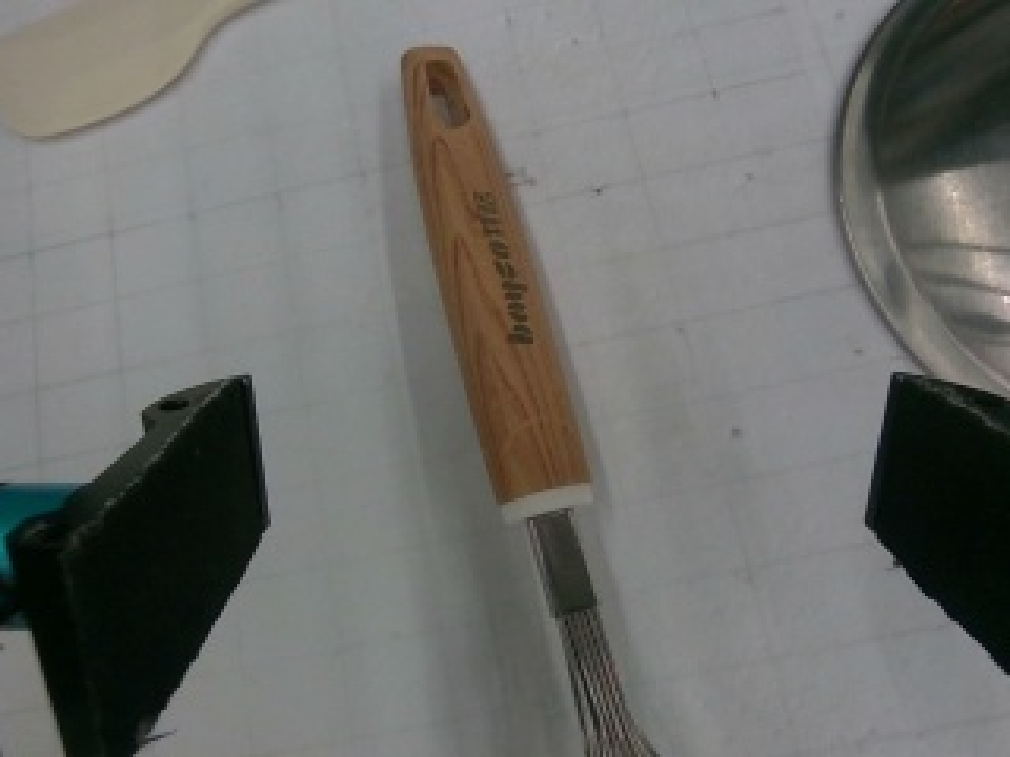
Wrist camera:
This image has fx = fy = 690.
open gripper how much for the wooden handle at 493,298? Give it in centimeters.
I'd estimate 2.1 cm.
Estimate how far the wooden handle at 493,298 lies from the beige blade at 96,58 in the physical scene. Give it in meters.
Looks like 0.145 m.
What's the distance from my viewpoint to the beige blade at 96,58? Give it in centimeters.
I'd say 19.7 cm.
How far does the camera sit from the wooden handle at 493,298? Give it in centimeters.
Roughly 14.9 cm from the viewpoint.
